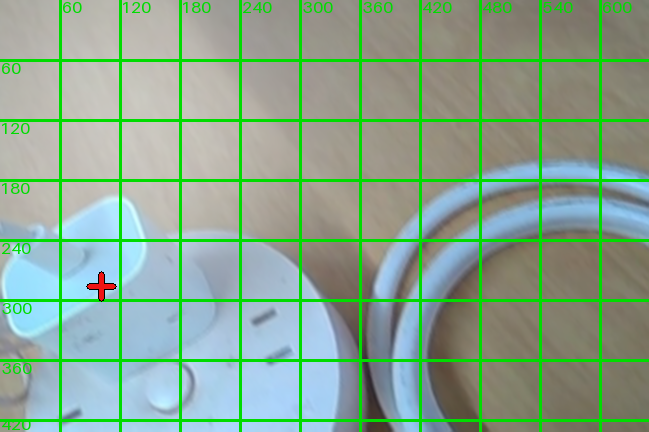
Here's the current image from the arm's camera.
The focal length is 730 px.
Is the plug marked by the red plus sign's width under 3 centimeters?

No.

